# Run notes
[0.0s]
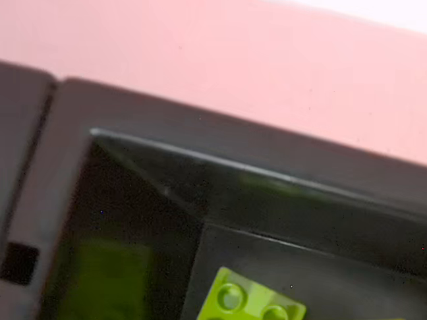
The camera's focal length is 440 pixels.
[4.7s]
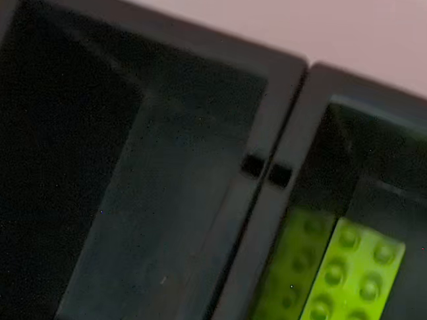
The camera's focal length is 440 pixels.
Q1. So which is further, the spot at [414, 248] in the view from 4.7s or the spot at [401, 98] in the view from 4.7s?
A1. spot at [414, 248] in the view from 4.7s

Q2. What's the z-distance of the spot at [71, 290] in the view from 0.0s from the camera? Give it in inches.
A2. 3.9

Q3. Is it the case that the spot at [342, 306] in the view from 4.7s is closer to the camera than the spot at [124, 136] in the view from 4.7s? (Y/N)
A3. Y

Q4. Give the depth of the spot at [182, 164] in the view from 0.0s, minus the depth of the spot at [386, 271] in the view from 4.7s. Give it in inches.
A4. -2.8

